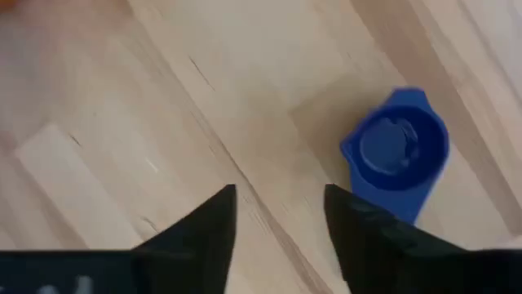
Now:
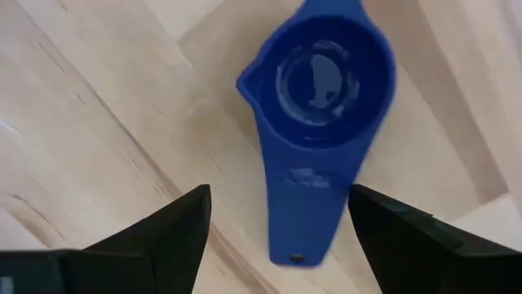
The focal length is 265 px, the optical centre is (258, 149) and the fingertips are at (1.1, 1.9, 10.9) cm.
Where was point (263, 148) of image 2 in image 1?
[352, 187]
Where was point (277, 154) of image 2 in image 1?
[362, 195]
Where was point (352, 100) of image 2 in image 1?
[415, 157]
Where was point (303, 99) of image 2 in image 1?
[380, 156]
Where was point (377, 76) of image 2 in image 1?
[436, 146]
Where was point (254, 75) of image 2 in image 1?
[351, 141]
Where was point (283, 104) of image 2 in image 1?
[364, 159]
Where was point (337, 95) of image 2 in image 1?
[403, 154]
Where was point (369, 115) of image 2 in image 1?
[428, 170]
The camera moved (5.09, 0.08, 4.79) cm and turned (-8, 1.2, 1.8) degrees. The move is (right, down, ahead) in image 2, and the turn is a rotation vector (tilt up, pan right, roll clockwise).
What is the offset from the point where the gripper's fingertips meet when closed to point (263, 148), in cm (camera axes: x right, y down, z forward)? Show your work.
In image 1: (352, 187)
Lens distortion: small
Corrected for the turn = (352, 187) rotated by (8, -1.2, -1.8) degrees = (345, 147)
Disparity in x = 345 - 263 = 82 px
Pixels from centre = 345 - 258 = 87 px
Depth = (focal length * move right - pixels from centre * move ahead) / disparity = (265 * 5.09 - 87 * 4.79) / 82 = (1348.85 - 416.73) / 82 = 932.12 / 82 = 11.4 cm
Right of the camera = (x - centre x) * depth / focal length = (263 - 258) * 11.4 / 265 = 0.2 cm
Down from the camera = (y - centre y) * depth / focal length = (148 - 149) * 11.4 / 265 = 0.0 cm
From the fingertips = (right, down, depth) - fingertips = (0.2, 0.0, 11.4) - (1.1, 1.9, 10.9) = (-0.9, -1.9, 0.5) cm
Between the fingers? maybe
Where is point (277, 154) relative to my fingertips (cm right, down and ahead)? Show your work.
In image 1: (362, 195)
Lens distortion: small
Corrected for the turn = (362, 195) rotated by (8, -1.2, -1.8) degrees = (355, 154)
Disparity in x = 355 - 277 = 78 px
Pixels from centre = 355 - 258 = 97 px
Depth = (focal length * move right - pixels from centre * move ahead) / disparity = (265 * 5.09 - 97 * 4.79) / 78 = (1348.85 - 464.63) / 78 = 884.22 / 78 = 11.3 cm
Right of the camera = (x - centre x) * depth / focal length = (277 - 258) * 11.3 / 265 = 0.8 cm
Down from the camera = (y - centre y) * depth / focal length = (154 - 149) * 11.3 / 265 = 0.2 cm
From the fingertips = (right, down, depth) - fingertips = (0.8, 0.2, 11.3) - (1.1, 1.9, 10.9) = (-0.3, -1.7, 0.4) cm
Between the fingers? maybe
